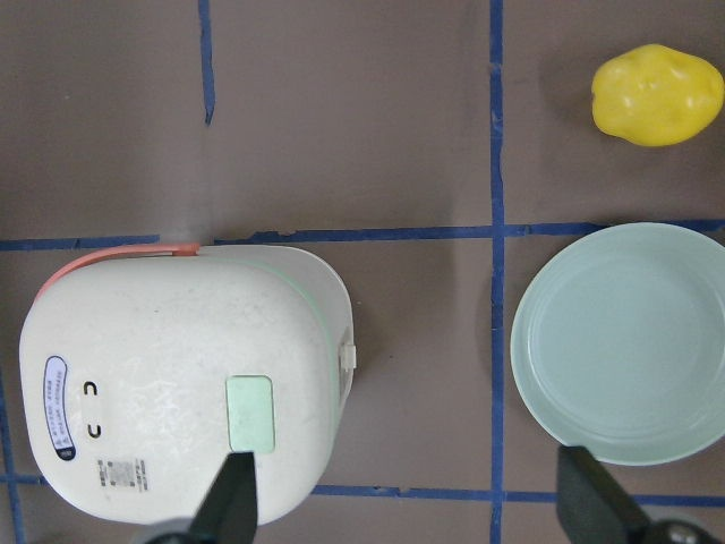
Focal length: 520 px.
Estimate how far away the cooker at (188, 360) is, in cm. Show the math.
Real size ≈ 16.3 cm
Endpoints: (188, 244), (188, 517)
Size in pixels = 517 − 244 = 273 px
Distance from the camera = focal length × real size ÷ size in pixels = 520 × 16.3 ÷ 273 = 31.0 cm
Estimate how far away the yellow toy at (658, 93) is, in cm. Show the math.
Real size ≈ 7.2 cm
Endpoints: (658, 44), (658, 146)
Size in pixels = 146 − 44 = 102 px
Distance from the camera = focal length × real size ÷ size in pixels = 520 × 7.2 ÷ 102 = 36.7 cm
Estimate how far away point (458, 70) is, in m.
0.428
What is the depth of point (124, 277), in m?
0.298
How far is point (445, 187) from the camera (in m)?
0.442
